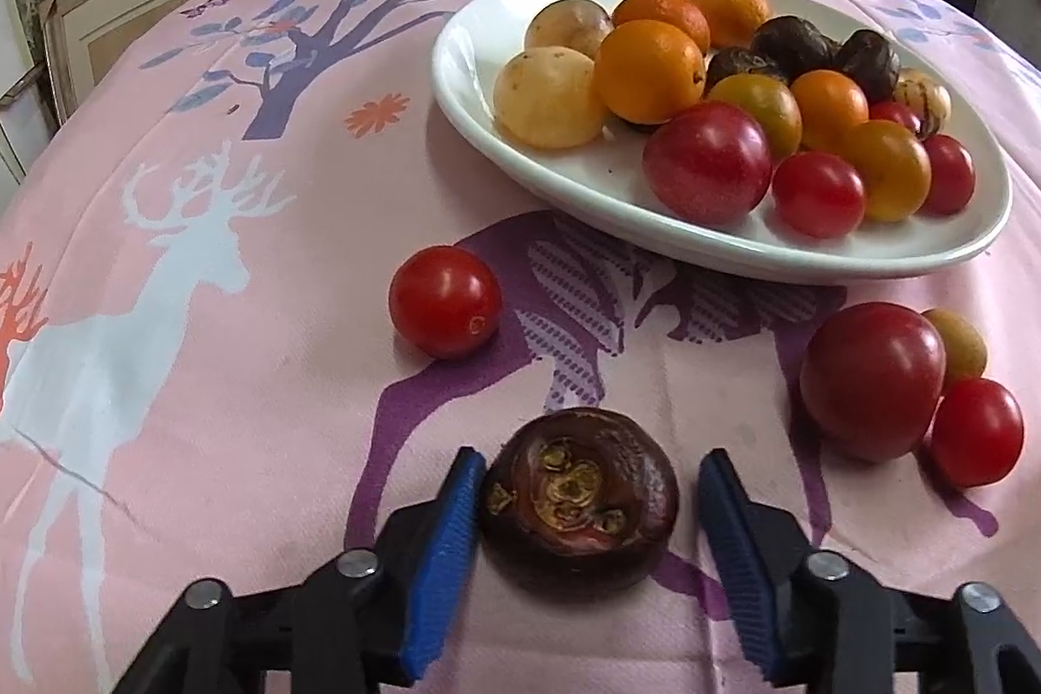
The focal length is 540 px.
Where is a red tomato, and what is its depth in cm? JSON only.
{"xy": [446, 297], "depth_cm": 13.1}
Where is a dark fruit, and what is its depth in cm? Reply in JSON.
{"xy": [577, 518], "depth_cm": 10.2}
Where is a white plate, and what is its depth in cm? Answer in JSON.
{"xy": [610, 175], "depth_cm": 18.4}
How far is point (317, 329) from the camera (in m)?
0.149
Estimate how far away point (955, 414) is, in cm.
12.0
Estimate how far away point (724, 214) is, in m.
0.153
